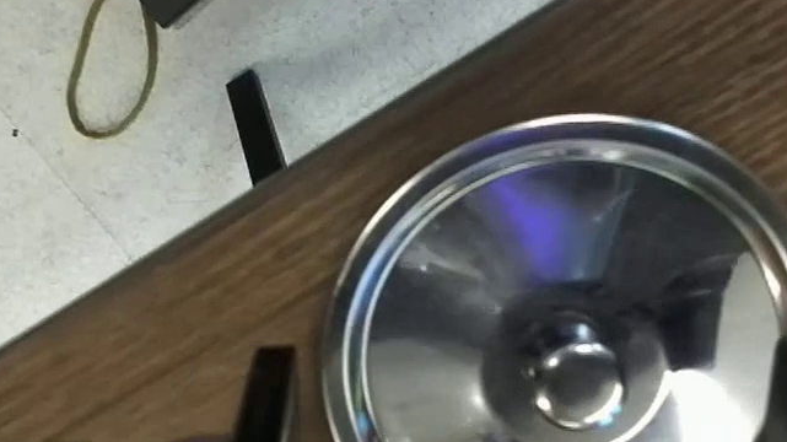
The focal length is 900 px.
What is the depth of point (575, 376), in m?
0.167
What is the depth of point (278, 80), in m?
0.827
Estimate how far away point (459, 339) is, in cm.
17.1
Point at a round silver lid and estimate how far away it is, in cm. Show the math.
Pixel: (580, 281)
Edges: (342, 276), (763, 409)
Apparent size = √((763 − 342)² + (409 − 276)²) = 442 px
Physical size ≈ 8.2 cm
Distance from the camera = focal length × physical size ÷ apparent size = 900 × 8.2 ÷ 442 = 16.7 cm
